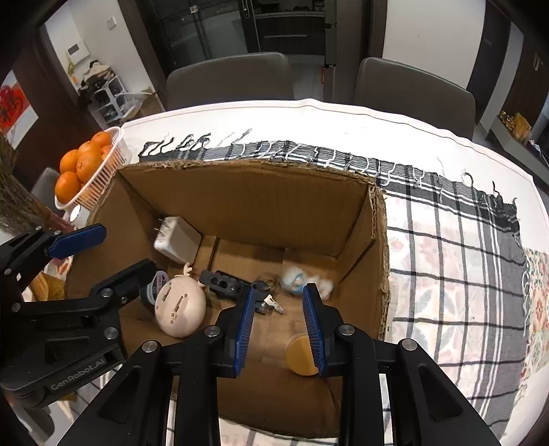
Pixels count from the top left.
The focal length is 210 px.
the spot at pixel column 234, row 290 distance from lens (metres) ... 0.207
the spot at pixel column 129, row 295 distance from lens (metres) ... 0.096
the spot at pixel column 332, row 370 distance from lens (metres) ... 0.062
